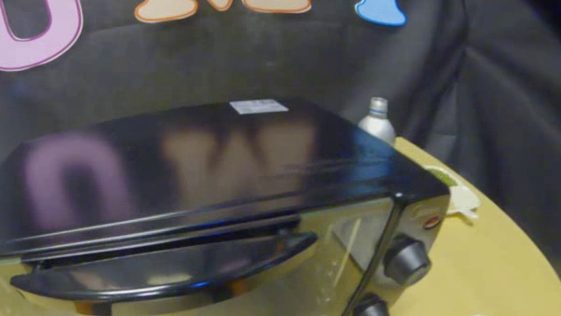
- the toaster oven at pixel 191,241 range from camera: 11.8 centimeters
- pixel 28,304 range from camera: 9.8 centimeters
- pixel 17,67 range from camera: 41.2 centimeters
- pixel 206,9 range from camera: 51.2 centimeters
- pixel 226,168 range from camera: 16.7 centimeters
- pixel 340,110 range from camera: 71.9 centimeters
